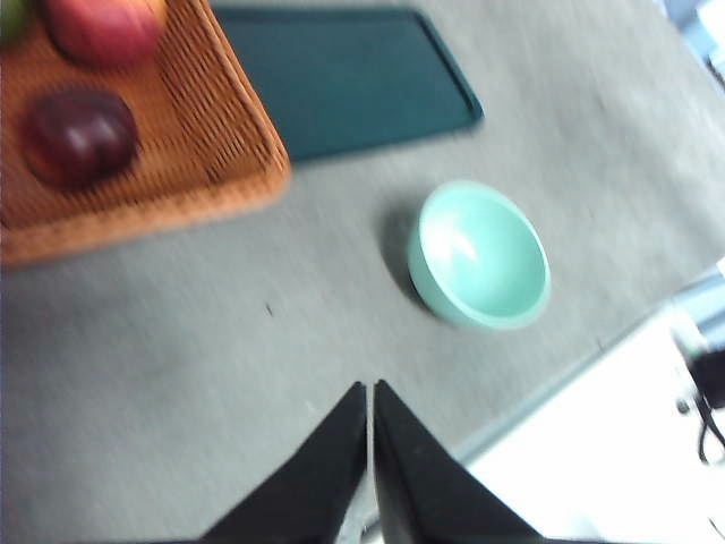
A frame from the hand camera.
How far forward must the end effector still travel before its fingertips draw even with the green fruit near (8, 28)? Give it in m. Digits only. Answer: 0.236
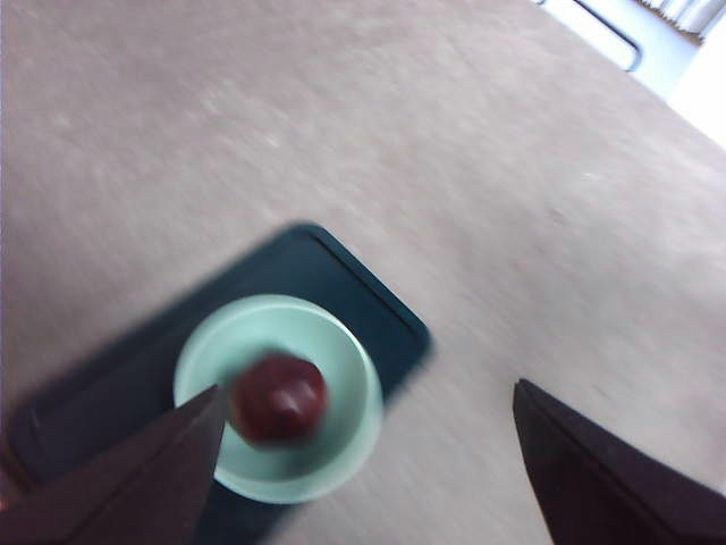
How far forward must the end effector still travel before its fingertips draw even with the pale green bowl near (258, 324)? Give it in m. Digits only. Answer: 0.220
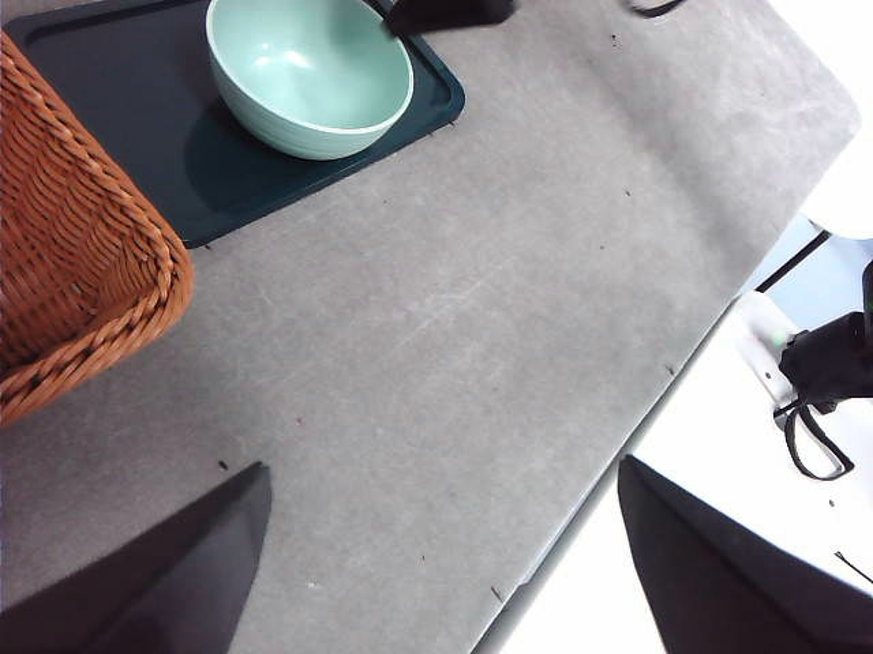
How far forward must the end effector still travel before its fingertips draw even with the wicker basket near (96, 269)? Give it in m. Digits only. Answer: 0.179
